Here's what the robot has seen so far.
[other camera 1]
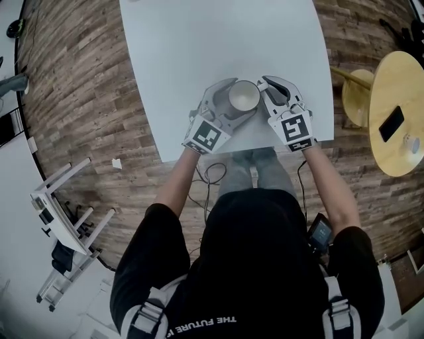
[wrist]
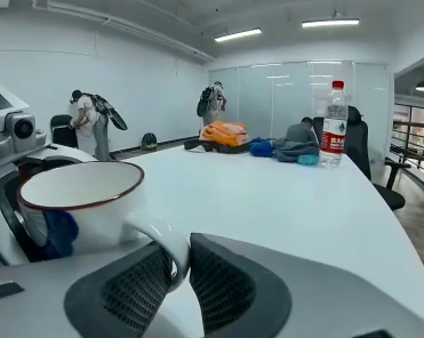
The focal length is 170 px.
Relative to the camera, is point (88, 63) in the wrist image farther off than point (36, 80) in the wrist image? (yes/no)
yes

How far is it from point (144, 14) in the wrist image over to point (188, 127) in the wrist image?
11.7 feet

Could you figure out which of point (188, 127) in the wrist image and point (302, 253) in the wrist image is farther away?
point (188, 127) in the wrist image

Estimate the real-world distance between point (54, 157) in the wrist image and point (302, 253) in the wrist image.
0.9 feet

